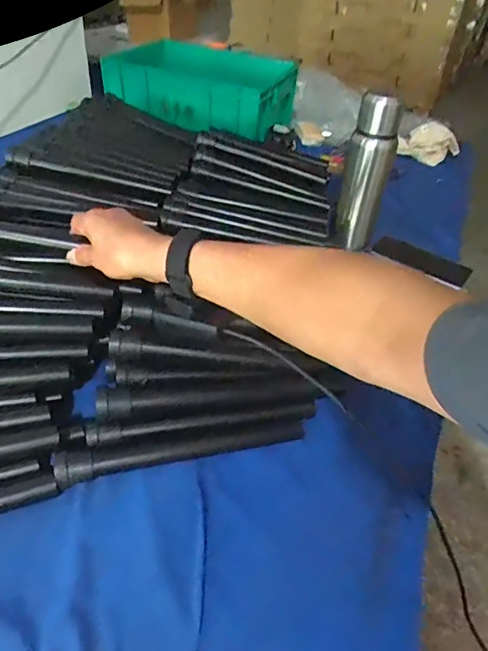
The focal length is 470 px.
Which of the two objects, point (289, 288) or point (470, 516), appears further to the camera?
point (470, 516)

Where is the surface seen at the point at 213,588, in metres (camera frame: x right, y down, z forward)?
(-0.026, 0.222, 0.399)

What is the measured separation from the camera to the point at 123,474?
45.7 cm

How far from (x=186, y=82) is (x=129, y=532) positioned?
3.306ft

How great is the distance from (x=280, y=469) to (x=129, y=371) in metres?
0.19

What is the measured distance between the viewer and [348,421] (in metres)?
0.51

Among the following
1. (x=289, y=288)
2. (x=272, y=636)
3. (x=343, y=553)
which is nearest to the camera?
(x=289, y=288)

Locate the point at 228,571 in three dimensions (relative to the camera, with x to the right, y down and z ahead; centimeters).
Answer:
(-1.4, 21.7, 41.6)

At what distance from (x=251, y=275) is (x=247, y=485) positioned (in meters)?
0.22

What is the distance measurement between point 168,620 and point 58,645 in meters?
0.08

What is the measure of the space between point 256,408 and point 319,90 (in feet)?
3.63

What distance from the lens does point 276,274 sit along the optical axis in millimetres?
366

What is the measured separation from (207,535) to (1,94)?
1.35 m

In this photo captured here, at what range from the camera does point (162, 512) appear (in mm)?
437

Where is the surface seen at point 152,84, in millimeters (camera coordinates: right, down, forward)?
(-217, -574, 1126)

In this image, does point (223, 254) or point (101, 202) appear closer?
point (223, 254)

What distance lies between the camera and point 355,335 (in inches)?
13.18

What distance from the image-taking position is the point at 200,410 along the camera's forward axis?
0.51 m

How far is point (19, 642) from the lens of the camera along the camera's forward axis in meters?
0.35

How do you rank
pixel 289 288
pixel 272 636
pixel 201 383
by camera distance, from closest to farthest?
pixel 289 288 → pixel 272 636 → pixel 201 383

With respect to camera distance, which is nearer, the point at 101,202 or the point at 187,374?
the point at 187,374

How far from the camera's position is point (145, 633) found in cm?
36.4

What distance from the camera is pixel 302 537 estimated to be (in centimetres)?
46.1
